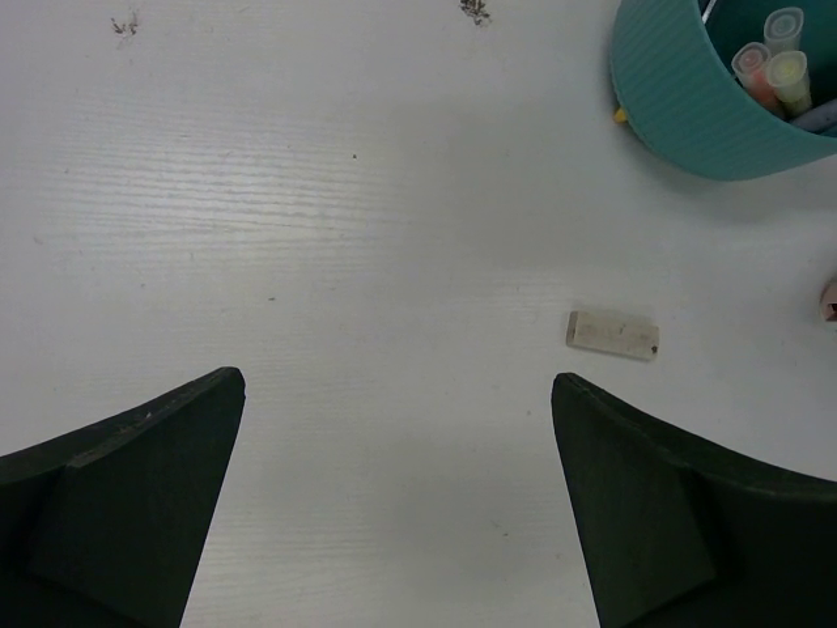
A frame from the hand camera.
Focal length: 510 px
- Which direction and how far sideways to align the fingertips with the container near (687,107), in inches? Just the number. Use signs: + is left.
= -6
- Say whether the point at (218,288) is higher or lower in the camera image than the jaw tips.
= higher
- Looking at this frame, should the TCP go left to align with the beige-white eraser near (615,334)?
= nope
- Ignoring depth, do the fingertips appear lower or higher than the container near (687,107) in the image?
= lower
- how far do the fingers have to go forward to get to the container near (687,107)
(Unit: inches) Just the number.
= 6
